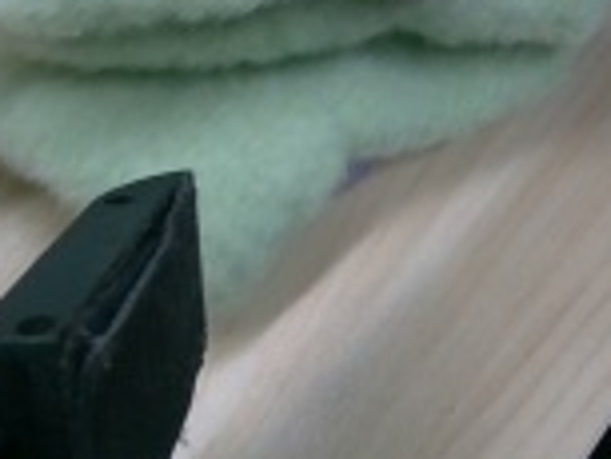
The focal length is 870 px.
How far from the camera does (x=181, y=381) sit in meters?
0.093

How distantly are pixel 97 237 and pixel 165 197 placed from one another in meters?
0.011

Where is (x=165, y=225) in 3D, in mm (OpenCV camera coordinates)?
(-14, -1, 90)

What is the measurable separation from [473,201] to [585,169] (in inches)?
1.00

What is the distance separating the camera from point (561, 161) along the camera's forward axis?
0.164m

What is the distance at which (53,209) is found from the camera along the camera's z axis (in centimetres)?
14.9

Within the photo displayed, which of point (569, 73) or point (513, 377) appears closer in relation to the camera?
point (513, 377)

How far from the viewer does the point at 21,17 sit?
123mm

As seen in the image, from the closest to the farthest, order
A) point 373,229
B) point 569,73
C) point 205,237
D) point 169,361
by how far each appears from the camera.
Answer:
point 169,361, point 205,237, point 373,229, point 569,73

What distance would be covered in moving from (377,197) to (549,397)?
0.150ft

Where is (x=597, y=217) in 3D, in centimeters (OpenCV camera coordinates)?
(5.5, -0.2, 15.9)

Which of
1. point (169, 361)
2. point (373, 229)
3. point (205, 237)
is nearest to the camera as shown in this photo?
point (169, 361)

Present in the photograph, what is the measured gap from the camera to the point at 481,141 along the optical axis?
6.49 inches

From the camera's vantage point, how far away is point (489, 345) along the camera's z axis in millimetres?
145

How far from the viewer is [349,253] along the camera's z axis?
0.493 feet

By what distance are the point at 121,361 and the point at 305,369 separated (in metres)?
0.067

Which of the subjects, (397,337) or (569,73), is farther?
(569,73)

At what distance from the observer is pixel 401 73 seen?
14.8 centimetres

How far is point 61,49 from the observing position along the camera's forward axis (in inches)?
5.14

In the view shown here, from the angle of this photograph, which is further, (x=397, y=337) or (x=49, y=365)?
(x=397, y=337)

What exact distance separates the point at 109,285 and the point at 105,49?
2.51 inches

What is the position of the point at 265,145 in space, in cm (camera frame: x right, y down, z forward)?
(-0.6, -1.3, 13.6)
